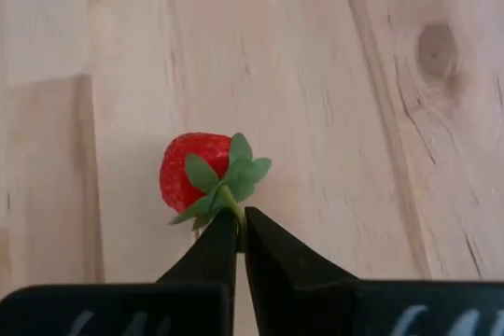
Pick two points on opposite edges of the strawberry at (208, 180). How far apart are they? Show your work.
Physical span ≈ 3.9 cm
Opposite edges: (160, 180), (259, 180)
Span in pixels = 259 - 160 = 99 px
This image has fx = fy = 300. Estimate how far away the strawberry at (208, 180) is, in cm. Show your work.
Distance from the camera = focal length * physical span / span in pixels = 300 * 3.9 / 99 = 11.8 cm
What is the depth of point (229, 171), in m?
0.113
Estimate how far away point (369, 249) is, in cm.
11.9
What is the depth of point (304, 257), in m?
0.068
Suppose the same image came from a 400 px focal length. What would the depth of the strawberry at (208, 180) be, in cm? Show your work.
Distance from the camera = focal length * physical span / span in pixels = 400 * 3.9 / 99 = 15.8 cm
